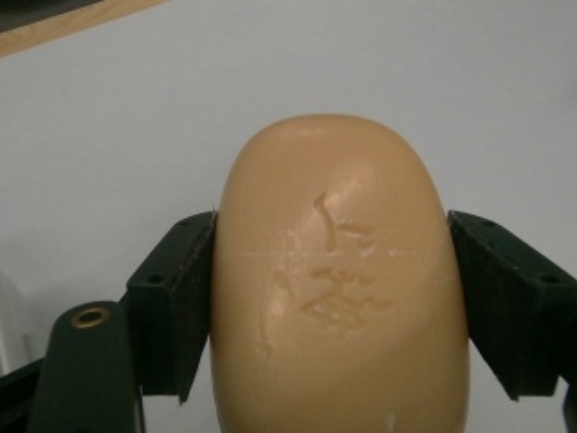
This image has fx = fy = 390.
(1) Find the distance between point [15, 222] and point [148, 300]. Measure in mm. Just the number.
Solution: 208
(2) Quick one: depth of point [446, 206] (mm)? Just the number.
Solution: 226
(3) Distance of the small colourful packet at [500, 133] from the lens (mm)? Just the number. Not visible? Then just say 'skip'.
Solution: skip
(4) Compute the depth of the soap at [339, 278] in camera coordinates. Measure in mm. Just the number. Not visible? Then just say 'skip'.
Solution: 71
